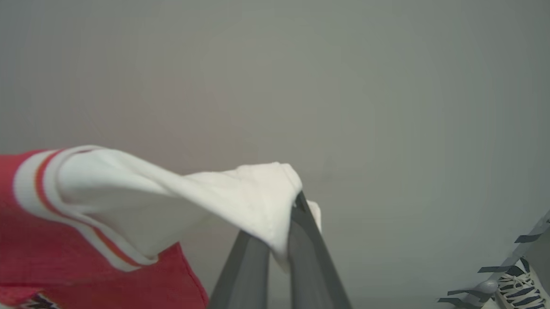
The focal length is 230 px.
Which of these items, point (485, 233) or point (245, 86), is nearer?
point (245, 86)

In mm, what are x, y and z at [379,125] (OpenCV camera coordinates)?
(115, -32, 254)

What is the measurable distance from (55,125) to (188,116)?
0.518ft

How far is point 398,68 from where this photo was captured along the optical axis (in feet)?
0.728

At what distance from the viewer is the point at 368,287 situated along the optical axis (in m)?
0.432

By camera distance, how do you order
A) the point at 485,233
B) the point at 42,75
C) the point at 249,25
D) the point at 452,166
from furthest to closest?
1. the point at 485,233
2. the point at 452,166
3. the point at 42,75
4. the point at 249,25

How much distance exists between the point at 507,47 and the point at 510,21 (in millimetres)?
25

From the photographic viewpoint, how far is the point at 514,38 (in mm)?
207

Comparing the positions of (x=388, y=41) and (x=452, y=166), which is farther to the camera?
(x=452, y=166)

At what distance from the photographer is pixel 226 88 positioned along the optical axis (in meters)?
0.232

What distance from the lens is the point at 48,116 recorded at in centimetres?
24.5

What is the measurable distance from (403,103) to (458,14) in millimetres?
88

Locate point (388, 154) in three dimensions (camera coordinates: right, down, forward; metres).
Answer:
(0.135, 0.000, 0.274)

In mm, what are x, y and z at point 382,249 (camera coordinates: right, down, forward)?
(173, 153, 369)

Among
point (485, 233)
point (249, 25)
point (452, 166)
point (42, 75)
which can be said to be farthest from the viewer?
point (485, 233)

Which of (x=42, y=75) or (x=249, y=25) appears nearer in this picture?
(x=249, y=25)

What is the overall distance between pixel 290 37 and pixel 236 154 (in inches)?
5.45

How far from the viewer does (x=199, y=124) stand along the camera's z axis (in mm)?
252

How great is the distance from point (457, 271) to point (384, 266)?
149 mm

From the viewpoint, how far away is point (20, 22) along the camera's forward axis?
0.674 ft

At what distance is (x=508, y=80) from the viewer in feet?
0.752

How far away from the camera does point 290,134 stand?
10.22 inches

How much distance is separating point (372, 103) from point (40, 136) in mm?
382
